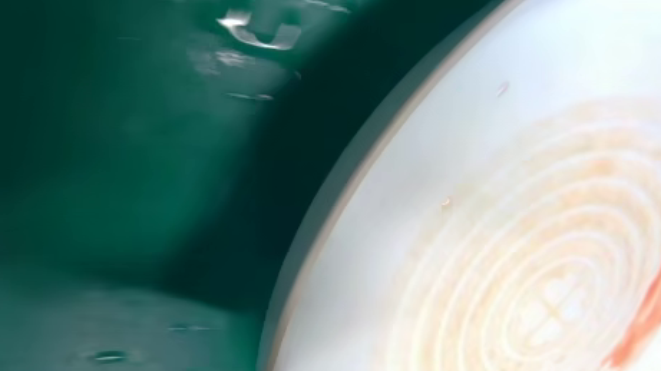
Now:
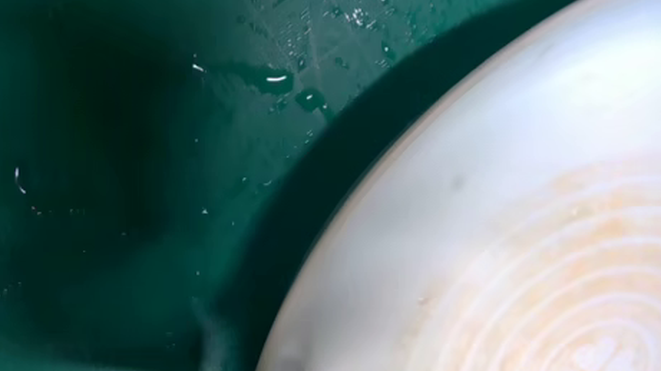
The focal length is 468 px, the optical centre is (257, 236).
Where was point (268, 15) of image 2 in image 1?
out of view
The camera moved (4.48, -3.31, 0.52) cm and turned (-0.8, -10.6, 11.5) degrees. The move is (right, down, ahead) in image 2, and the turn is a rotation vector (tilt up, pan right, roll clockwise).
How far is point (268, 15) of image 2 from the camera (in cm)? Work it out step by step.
Same point in image 1: out of view, so can't triangulate
Depth by eye ≈ 8.1 cm
